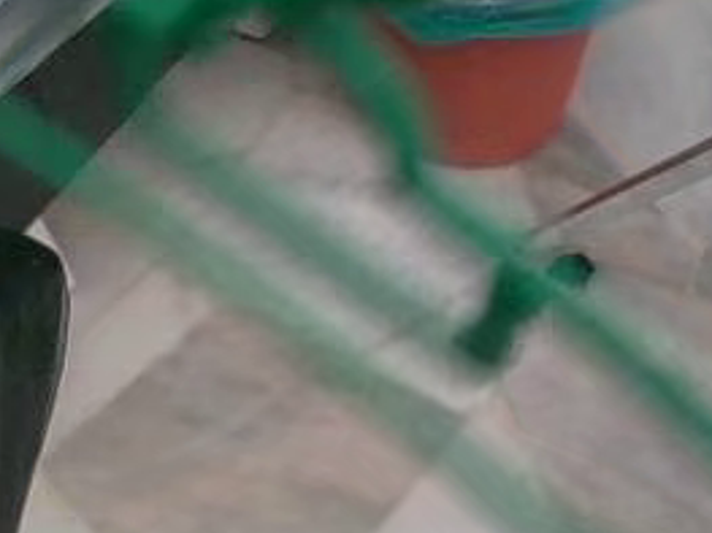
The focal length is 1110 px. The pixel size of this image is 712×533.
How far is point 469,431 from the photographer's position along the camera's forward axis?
0.96 metres

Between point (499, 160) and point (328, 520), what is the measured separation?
39.9 centimetres

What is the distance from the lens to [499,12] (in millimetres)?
874

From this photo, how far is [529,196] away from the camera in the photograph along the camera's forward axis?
1095 millimetres

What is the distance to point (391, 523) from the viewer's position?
918 millimetres

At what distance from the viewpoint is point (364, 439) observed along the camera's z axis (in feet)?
3.14

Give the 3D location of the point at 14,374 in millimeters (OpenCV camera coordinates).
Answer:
(-27, 9, 87)

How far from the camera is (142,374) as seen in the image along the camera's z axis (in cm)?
100.5

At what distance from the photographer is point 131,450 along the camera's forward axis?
965mm

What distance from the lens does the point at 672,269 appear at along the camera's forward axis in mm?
1036

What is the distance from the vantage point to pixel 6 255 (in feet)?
0.31

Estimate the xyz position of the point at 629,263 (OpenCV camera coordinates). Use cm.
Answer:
(25.7, -0.3, 104.1)

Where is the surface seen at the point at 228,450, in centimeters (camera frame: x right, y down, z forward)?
(-10.9, 15.9, 96.0)
